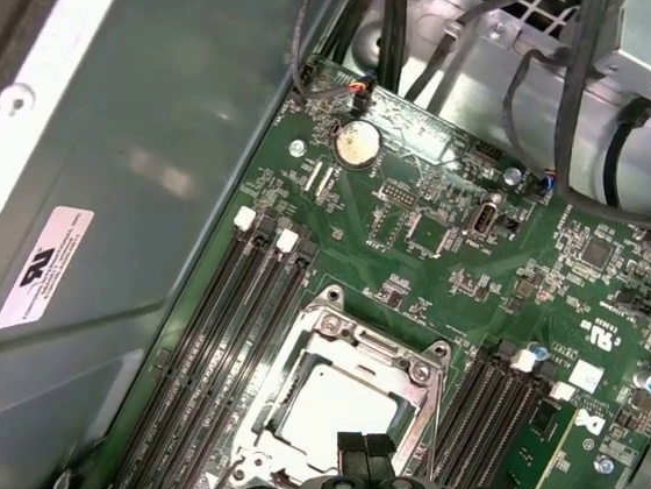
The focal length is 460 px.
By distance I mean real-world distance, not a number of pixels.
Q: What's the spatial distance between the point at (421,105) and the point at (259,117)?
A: The distance of the point at (421,105) from the point at (259,117) is about 8.2 cm.
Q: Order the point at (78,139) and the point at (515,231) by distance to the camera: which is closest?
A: Comparing the point at (78,139) with the point at (515,231), the nearer to the camera is the point at (78,139).
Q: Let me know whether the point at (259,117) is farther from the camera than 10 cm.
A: yes
